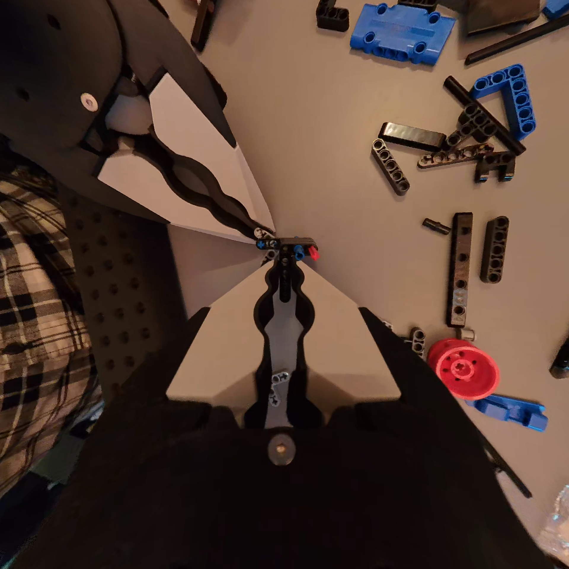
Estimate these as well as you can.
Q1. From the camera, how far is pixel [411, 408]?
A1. around 6.1 cm

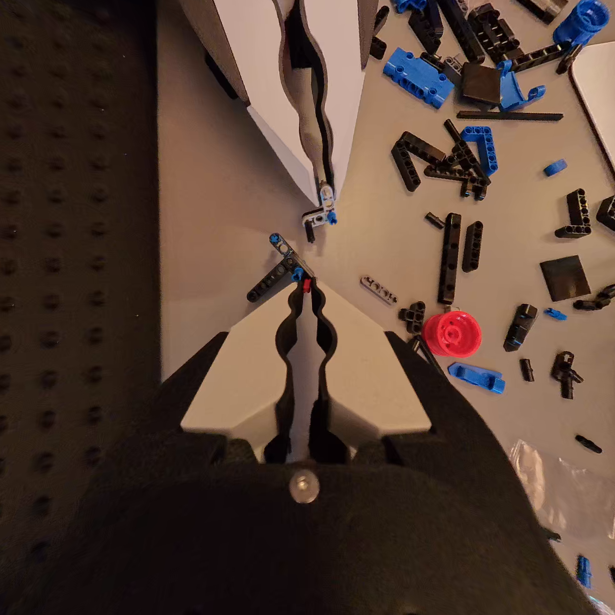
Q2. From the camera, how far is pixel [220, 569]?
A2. around 4.0 cm

